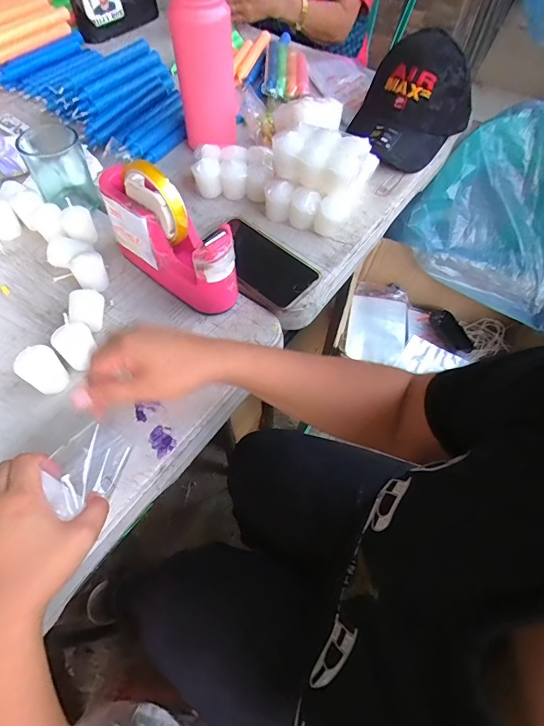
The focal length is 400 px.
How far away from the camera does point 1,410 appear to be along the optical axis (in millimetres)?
417

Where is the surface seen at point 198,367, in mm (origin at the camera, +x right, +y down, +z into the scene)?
(-61, 4, 333)

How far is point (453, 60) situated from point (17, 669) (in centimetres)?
80.5

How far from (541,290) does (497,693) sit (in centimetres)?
75.6

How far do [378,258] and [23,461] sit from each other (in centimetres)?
70.2

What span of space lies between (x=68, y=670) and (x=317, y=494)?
60.3cm

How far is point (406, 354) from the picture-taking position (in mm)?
794

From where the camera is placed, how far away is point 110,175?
447mm

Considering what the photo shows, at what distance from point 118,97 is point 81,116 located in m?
0.065

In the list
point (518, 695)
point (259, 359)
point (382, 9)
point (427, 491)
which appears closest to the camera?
point (518, 695)

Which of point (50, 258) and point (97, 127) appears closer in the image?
point (50, 258)

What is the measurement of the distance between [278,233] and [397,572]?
0.435m

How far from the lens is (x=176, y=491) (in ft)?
3.486

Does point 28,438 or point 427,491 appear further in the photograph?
point 28,438

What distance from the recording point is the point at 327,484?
0.564 metres

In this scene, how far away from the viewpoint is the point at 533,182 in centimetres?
68.4

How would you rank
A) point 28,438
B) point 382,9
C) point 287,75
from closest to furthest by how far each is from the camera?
point 28,438
point 287,75
point 382,9

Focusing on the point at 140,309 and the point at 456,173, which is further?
the point at 456,173

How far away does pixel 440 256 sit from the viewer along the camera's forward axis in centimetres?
74.1

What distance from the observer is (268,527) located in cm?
56.7

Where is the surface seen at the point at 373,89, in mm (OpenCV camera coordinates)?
(157, -425, 620)

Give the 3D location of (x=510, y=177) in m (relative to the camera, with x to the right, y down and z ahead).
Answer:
(0.418, -0.324, 0.697)

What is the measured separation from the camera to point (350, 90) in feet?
2.291
